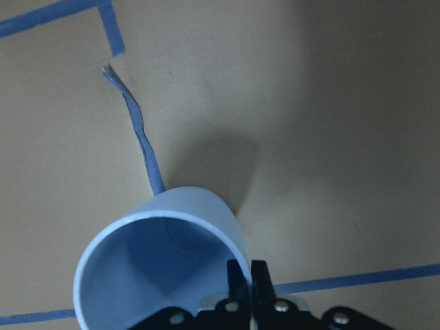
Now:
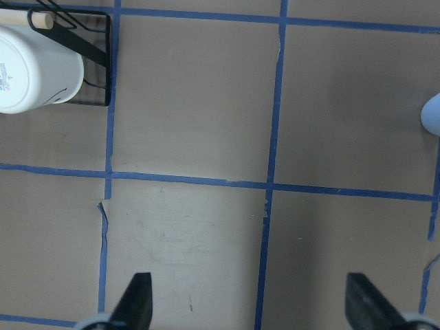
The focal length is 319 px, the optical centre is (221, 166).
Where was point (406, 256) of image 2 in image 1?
out of view
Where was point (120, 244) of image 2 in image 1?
[178, 142]
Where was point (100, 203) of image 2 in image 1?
[107, 68]
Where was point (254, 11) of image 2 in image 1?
out of view
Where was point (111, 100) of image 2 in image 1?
out of view
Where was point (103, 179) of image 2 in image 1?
[94, 11]
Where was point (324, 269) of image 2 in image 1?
out of view
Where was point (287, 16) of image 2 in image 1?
out of view
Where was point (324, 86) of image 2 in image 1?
out of view
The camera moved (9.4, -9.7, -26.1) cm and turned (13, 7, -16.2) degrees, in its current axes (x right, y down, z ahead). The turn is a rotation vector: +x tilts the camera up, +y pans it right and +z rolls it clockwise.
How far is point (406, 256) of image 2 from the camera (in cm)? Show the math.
In image 1: out of view, so can't triangulate
Estimated depth ~ 47.0 cm
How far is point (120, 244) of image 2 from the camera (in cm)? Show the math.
In image 1: (178, 142)
Lens distortion: small
With the camera's turn undone = (178, 142) rotated by (-13, -7, 16.2) degrees = (136, 197)
Disparity in y = 197 - 244 = -47 px
Pixels from centre = 197 - 166 = 31 px
Depth = (focal length * move down - pixels from centre * move ahead) / disparity = (319 * (-9.7) - 31 * (-26.1)) / (-47) = (-3094.3 - (-809.1)) / (-47) = -2285.2 / (-47) = 48.6 cm
